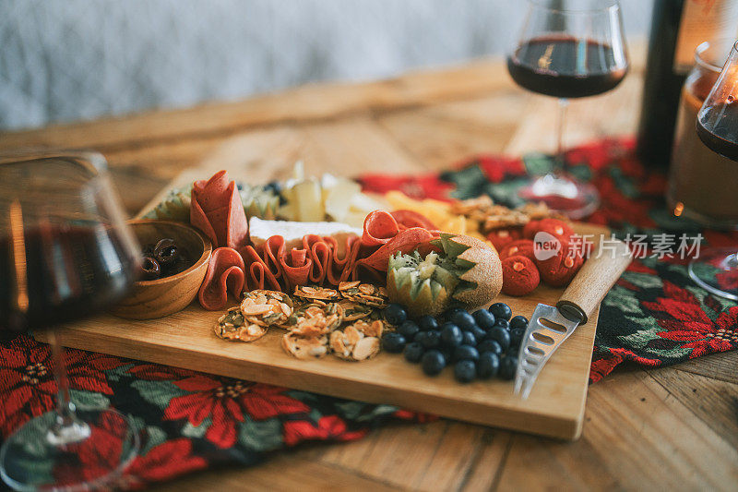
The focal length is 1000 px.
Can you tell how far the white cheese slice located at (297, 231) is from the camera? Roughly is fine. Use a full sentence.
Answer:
The camera depth at the white cheese slice located at (297, 231) is 38 inches.
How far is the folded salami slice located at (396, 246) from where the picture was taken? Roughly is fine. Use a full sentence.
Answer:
The z-distance from the camera to the folded salami slice located at (396, 246) is 36 inches.
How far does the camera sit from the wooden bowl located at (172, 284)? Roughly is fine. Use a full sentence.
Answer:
In this image, the depth of the wooden bowl located at (172, 284) is roughly 34 inches.
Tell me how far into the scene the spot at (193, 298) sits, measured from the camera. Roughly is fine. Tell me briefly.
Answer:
The camera depth at the spot at (193, 298) is 36 inches.
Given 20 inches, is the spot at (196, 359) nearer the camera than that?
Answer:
no
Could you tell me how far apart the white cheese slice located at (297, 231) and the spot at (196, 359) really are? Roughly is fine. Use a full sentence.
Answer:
From the white cheese slice located at (297, 231) to the spot at (196, 359) it is 7 inches.
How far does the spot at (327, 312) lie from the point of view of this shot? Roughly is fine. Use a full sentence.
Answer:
The camera is separated from the spot at (327, 312) by 35 inches.
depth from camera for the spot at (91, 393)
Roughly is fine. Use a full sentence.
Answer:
Relative to the camera, the spot at (91, 393) sits at a depth of 33 inches.
